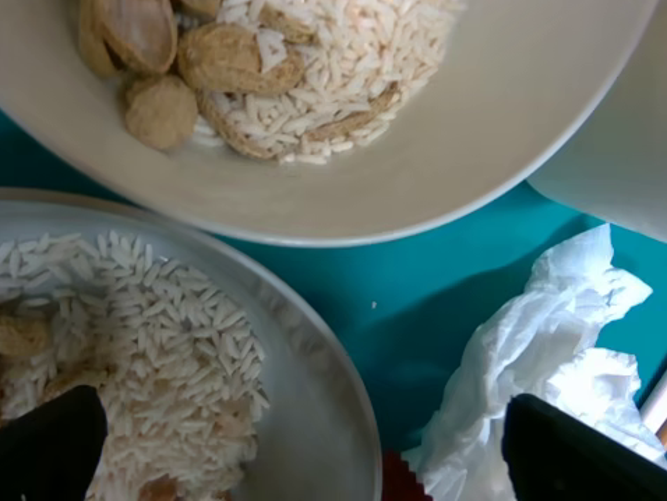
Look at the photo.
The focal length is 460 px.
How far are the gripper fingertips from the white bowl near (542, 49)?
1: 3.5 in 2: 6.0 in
1
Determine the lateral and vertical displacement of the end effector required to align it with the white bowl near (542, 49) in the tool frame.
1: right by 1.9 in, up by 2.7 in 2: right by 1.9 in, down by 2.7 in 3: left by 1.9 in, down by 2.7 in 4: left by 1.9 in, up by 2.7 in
1
